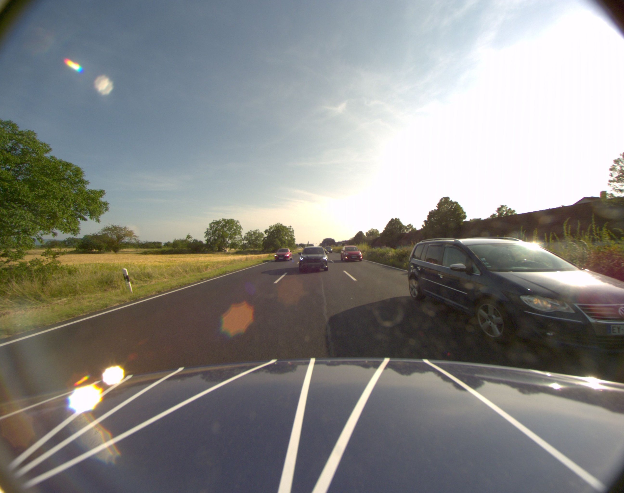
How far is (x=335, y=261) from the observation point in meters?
23.1

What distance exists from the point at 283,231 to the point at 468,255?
56.9 meters

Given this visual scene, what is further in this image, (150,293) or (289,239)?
(289,239)

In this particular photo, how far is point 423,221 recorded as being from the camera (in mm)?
44945

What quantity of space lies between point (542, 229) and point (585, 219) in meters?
3.70

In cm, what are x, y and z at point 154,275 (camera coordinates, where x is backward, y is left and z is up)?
(-1348, 977, -166)

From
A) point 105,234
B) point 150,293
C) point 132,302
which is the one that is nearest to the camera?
point 132,302

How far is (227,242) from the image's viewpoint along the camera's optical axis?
63819 millimetres

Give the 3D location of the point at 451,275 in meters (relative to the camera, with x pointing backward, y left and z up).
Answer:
(-4.93, -3.12, -0.59)

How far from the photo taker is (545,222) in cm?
2620

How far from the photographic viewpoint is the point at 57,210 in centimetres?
1369

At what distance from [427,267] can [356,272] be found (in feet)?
27.2

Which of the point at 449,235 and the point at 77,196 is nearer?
the point at 77,196

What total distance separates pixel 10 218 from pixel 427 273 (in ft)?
73.6

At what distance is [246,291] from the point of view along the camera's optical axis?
856cm

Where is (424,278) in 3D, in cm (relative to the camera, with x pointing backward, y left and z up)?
(-546, -277, -75)

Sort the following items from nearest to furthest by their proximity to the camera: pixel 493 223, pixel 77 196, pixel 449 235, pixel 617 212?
pixel 77 196 → pixel 617 212 → pixel 493 223 → pixel 449 235

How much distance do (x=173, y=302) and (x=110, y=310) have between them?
155 centimetres

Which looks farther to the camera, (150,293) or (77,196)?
(77,196)

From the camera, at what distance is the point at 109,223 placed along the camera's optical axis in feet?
203

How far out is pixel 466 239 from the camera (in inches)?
1504

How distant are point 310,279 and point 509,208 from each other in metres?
51.9

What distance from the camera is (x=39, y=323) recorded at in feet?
17.2
